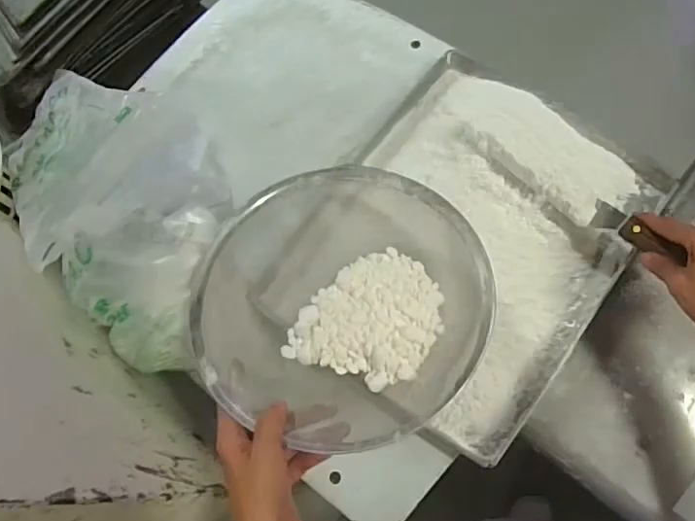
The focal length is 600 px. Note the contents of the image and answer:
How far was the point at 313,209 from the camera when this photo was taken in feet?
1.837

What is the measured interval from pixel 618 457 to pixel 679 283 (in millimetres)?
192

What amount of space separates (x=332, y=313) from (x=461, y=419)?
6.03 inches

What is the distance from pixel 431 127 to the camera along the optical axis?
2.055 ft

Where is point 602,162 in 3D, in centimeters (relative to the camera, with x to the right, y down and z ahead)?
(25.6, -10.7, 56.9)

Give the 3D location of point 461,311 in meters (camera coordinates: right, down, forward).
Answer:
(0.098, 0.044, 0.505)

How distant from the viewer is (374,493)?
53.2 cm

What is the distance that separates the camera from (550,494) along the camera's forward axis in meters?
1.098

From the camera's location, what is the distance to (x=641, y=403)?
50.4cm

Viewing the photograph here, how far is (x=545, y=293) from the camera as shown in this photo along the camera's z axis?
1.765 ft

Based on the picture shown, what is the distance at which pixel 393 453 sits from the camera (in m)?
0.530

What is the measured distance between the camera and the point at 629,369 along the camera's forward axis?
51.5 cm

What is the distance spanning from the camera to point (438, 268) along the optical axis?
1.751 ft

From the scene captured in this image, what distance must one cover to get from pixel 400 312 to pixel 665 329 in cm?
26.3

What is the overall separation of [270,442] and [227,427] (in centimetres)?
4.3

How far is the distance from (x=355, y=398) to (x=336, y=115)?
1.044 feet

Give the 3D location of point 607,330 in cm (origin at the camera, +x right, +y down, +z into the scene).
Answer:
(24.9, 6.5, 53.2)
